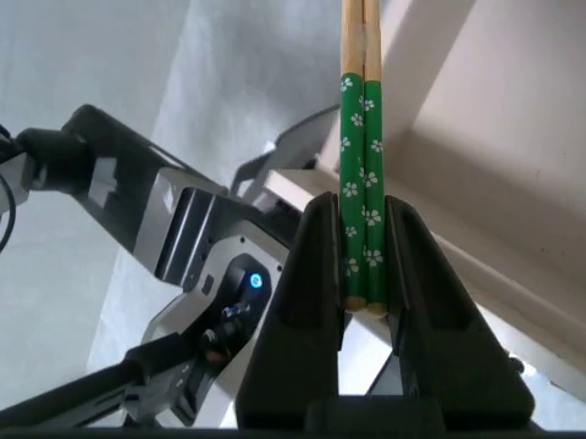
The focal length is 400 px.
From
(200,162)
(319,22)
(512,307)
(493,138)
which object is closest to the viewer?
(512,307)

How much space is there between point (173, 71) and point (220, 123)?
0.23 m

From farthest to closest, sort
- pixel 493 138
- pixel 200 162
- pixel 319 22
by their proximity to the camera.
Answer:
pixel 200 162 > pixel 319 22 > pixel 493 138

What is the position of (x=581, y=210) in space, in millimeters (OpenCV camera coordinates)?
(280, -9, 364)

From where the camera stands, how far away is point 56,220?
1265 millimetres

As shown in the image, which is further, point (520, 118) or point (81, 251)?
point (81, 251)

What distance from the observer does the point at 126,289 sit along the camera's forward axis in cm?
149.7

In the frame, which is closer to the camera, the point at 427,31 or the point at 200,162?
the point at 427,31

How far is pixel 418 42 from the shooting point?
0.35 meters

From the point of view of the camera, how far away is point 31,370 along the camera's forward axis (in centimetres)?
156.0

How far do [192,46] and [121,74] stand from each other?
20.1 cm

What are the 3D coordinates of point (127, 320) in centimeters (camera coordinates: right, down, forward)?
(-59.9, 36.9, 153.9)

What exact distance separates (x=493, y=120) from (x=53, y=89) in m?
1.02

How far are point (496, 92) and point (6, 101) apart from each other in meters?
1.04

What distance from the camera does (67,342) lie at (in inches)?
62.94

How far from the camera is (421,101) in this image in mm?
434

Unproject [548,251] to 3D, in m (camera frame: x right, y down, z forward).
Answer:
(0.262, 0.033, 0.387)

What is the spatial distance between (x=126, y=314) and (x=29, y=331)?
29.5cm

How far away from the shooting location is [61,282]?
141.3cm

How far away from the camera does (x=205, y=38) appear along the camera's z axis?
42.75 inches

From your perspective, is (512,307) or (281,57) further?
(281,57)

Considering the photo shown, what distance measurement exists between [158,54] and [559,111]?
105.8 centimetres

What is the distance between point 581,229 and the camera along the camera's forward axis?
1.203 ft
